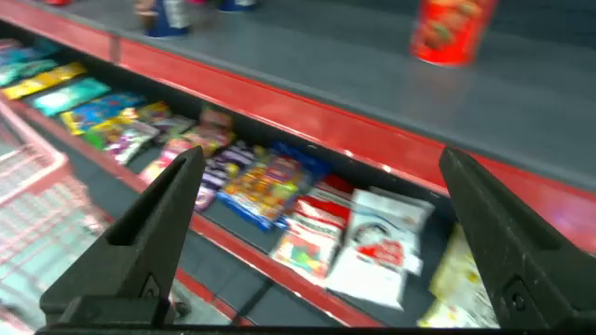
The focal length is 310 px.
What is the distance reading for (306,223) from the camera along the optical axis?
0.64 m

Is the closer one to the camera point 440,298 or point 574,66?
point 574,66

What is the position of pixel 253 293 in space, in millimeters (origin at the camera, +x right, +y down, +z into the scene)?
(-141, 397, 974)

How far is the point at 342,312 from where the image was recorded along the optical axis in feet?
1.90

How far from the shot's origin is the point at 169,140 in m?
0.85

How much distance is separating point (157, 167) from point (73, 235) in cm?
70.2

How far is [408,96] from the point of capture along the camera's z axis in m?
0.30

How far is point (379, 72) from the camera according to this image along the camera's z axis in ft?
1.12

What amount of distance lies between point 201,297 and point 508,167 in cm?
99.2

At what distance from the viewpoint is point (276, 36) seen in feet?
1.37

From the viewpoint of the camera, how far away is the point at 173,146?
83.4 cm

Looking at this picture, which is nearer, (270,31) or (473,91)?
(473,91)

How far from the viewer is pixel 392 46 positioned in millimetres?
396

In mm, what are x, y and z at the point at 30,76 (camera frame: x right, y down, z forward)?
(-1042, -359, 1185)

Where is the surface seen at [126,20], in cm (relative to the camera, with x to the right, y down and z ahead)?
(-26.6, -22.9, 47.1)

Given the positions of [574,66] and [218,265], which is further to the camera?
[218,265]

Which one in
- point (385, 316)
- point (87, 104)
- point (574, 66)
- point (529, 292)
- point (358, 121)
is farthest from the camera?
point (87, 104)

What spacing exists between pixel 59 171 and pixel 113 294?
586 millimetres

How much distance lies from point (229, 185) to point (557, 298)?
0.70 meters

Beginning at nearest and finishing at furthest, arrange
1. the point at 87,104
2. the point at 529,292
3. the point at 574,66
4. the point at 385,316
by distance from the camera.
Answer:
the point at 529,292 → the point at 574,66 → the point at 385,316 → the point at 87,104

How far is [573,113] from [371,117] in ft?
0.62

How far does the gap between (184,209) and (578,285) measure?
0.11m

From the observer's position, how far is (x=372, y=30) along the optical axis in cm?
43.9
